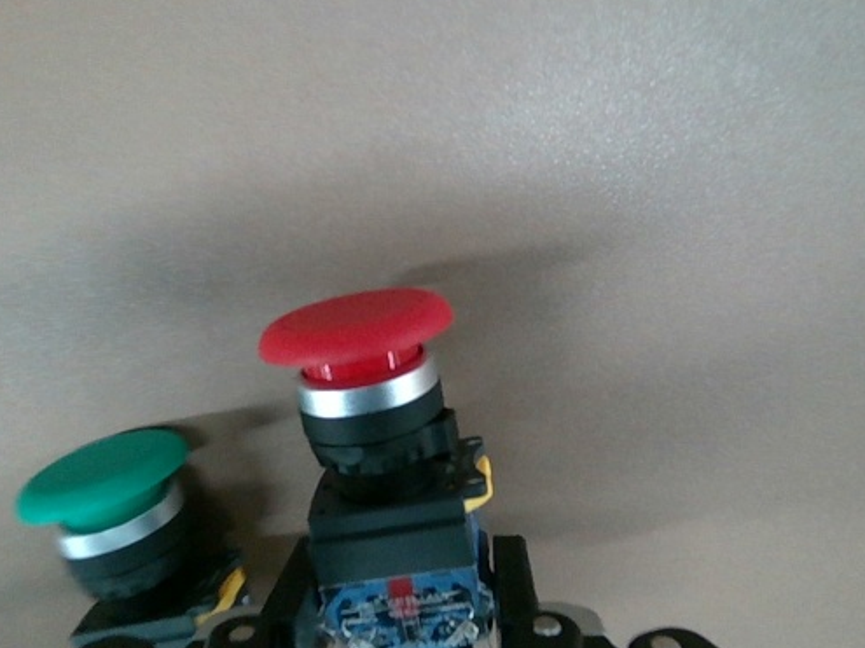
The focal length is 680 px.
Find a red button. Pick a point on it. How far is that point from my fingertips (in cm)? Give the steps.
Where the fingertips would meet: at (410, 572), depth ≈ 16.4 cm
Red button: at (359, 332), depth ≈ 13.0 cm
Ahead = object depth - fingertip depth = 13.0 - 16.4 = -3.4 cm
Right of the fingertips ≈ -0.8 cm
Down from the fingertips ≈ -5.8 cm
Straight-line distance = sqrt(ahead^2 + right^2 + down^2) = sqrt((-3.4)^2 + (-0.8)^2 + (-5.8)^2) = 6.8 cm
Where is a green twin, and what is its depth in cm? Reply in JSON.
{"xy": [107, 489], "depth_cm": 15.0}
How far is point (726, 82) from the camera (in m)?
0.152
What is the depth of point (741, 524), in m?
0.173
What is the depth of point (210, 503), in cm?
17.9
